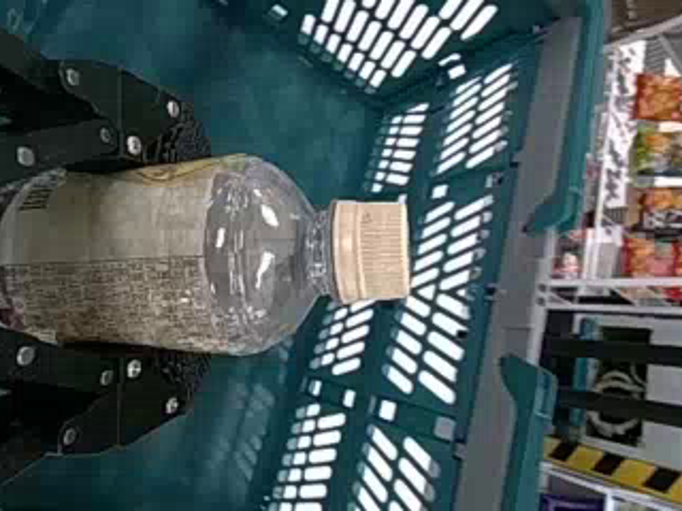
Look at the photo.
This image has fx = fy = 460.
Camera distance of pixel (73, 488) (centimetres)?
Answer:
33.7 centimetres, roughly.
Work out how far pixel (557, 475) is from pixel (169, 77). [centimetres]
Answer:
That's roughly 172.7 centimetres.
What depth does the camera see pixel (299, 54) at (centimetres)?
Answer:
Roughly 44.8 centimetres.
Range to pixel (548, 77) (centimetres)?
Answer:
Roughly 30.9 centimetres.
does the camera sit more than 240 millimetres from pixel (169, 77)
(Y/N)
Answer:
Y
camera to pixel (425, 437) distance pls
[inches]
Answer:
I'd estimate 11.2 inches.
